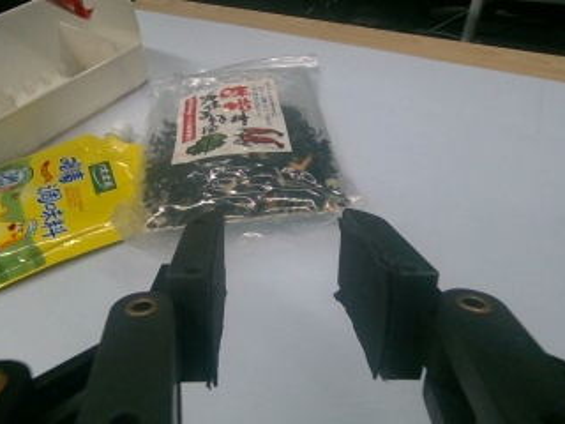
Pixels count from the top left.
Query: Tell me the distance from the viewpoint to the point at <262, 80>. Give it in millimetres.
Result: 395
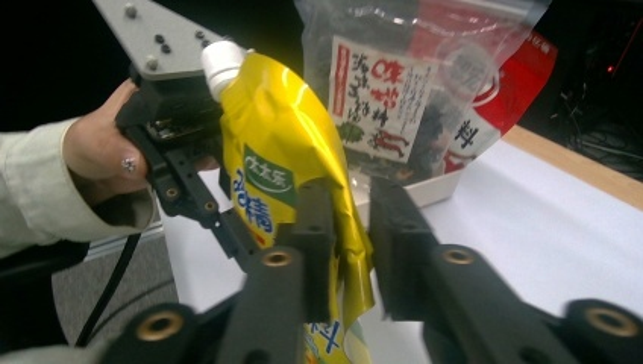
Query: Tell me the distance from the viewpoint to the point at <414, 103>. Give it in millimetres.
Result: 313
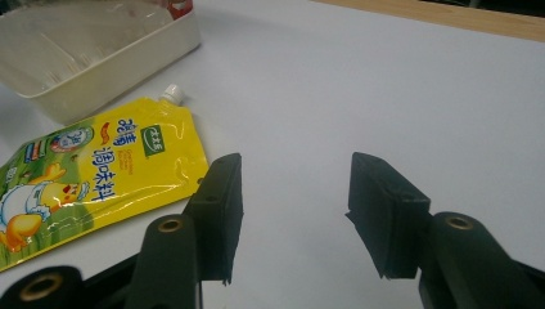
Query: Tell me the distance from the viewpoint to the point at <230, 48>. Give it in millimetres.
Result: 381
